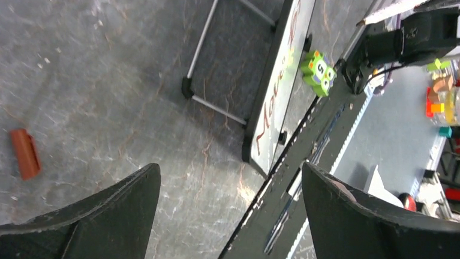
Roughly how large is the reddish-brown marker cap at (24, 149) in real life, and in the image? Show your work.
True size ~ 4.1 cm
Endpoints: (19, 129), (32, 176)
Size in pixels = sqrt((32 - 19)**2 + (176 - 129)**2) = 49 px
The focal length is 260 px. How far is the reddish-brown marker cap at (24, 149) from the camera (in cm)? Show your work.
Depth = focal length * true size / size in pixels = 260 * 4.1 / 49 = 21.8 cm
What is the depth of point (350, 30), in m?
0.51
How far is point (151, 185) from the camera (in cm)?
12.8
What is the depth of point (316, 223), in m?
0.12
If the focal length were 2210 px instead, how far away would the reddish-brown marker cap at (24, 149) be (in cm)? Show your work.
Depth = focal length * true size / size in pixels = 2210 * 4.1 / 49 = 184.9 cm
